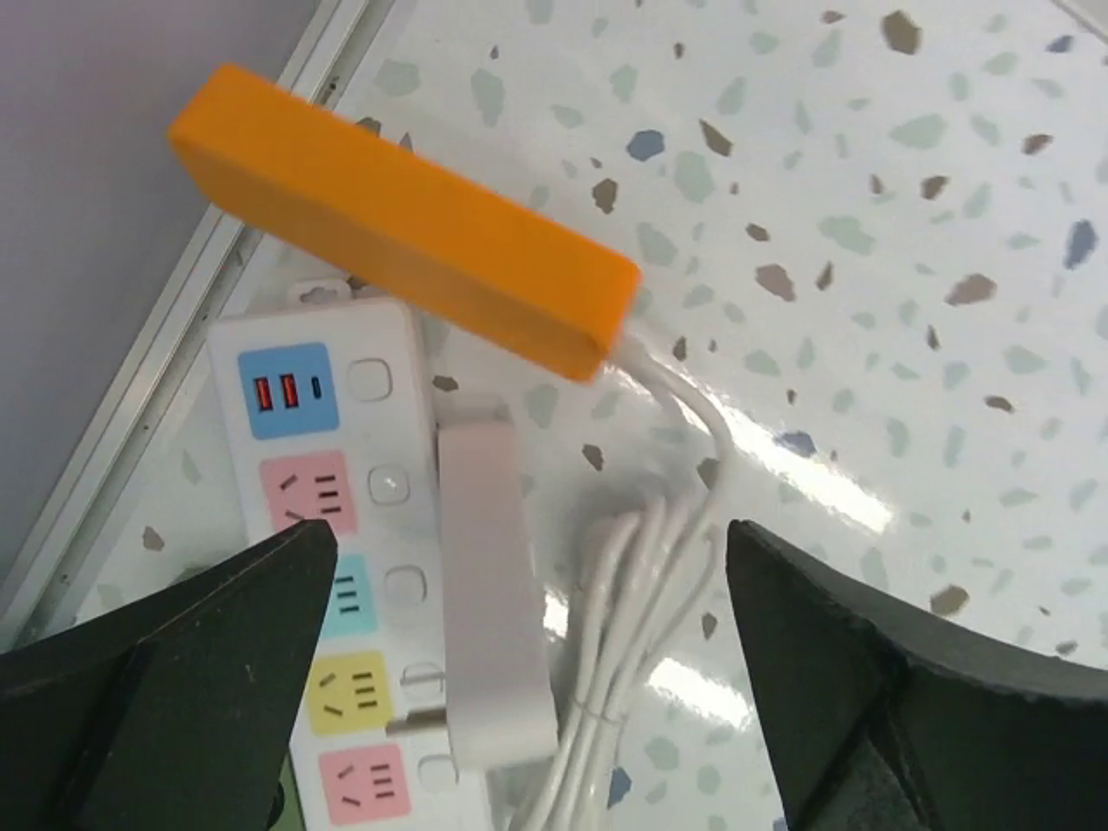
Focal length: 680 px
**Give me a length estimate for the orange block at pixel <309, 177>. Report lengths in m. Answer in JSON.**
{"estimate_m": 0.16}

